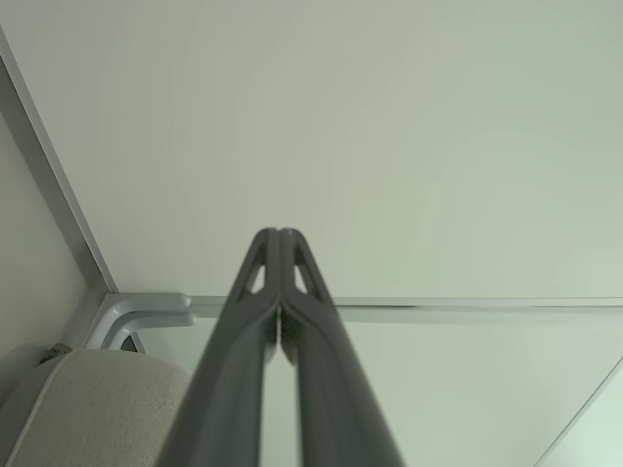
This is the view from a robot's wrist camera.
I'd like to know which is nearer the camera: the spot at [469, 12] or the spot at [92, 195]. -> the spot at [469, 12]
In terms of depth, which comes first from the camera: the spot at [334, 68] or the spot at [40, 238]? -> the spot at [334, 68]
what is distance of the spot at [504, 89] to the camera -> approx. 0.616 metres
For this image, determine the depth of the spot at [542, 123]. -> approx. 0.643 metres
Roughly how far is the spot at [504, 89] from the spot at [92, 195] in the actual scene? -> approx. 0.689 metres
